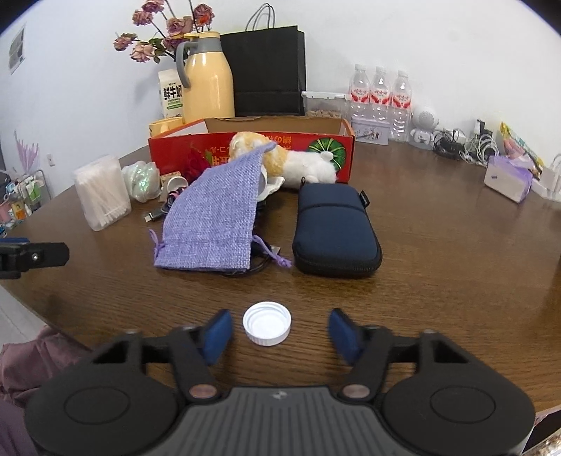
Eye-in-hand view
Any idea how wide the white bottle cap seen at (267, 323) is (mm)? 30 mm.
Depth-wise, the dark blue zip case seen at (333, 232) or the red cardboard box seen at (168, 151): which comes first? The dark blue zip case.
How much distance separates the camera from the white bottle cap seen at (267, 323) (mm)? 158 mm.
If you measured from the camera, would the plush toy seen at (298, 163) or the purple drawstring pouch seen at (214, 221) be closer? The purple drawstring pouch.
